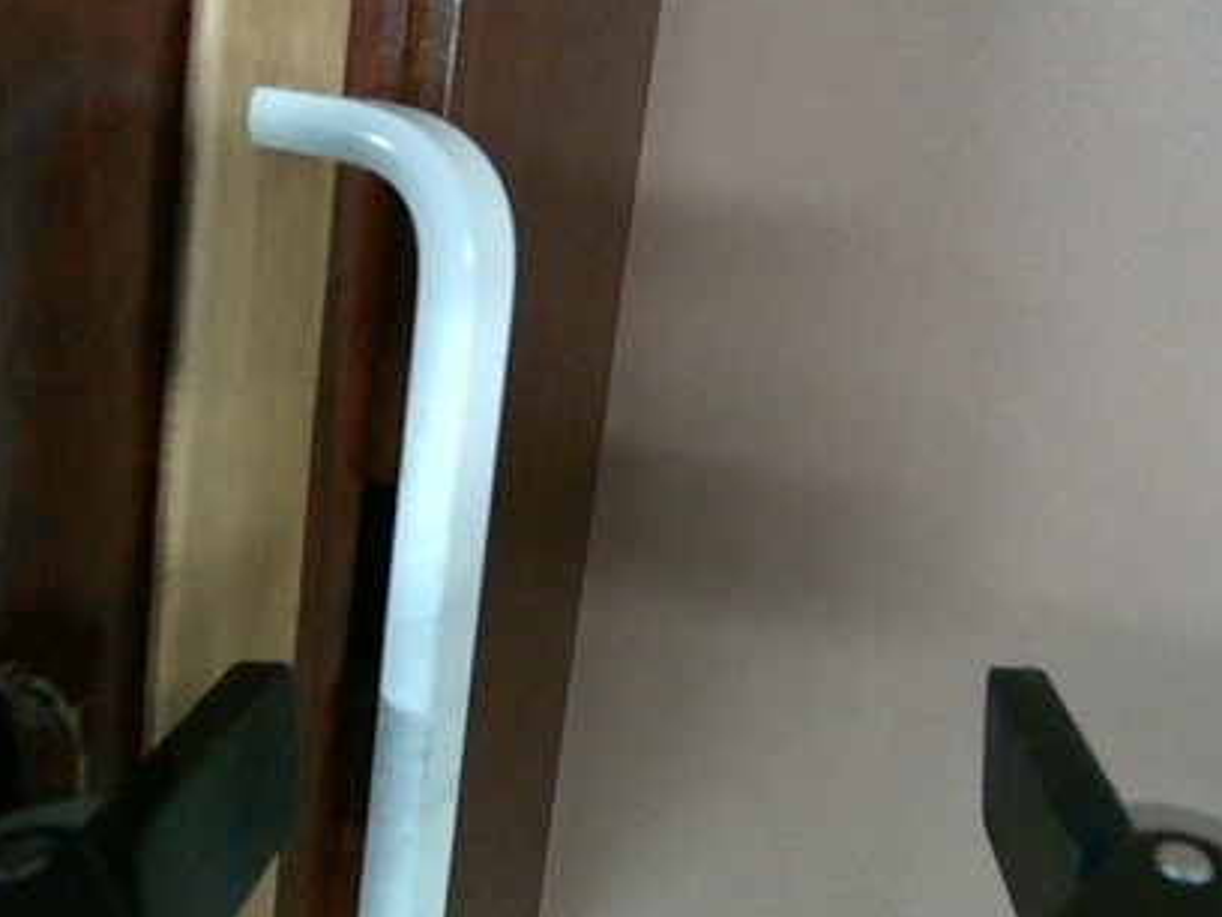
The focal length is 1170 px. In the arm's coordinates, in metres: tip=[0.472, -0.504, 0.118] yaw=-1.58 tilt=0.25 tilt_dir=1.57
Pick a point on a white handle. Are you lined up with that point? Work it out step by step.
White handle: pixel (417, 154)
Going straight down, the gripper lands at: (803, 493)
Offset right in the image ≈ -0.016 m
Offset up in the image ≈ 0.081 m
Image right, in the arm's axes = (cos(yaw), sin(yaw)) = (cos(-1.58), sin(-1.58)) = (-0.009, -1.000)
Image up, in the arm's axes = (-sin(yaw), cos(yaw)) = (1.000, -0.009)
Move = offset right * image right + offset up * image up = -0.016 * (-0.009, -1.000) + 0.081 * (1.000, -0.009) = (0.081, 0.015) m
Target = tip + move = (0.472, -0.504) + (0.081, 0.015) = (0.553, -0.489) m
Distance to move = sqrt(0.081^2 + 0.015^2) = 0.082 m
Lined up (within 0.02 m)? 0.082 >= 0.02, so no
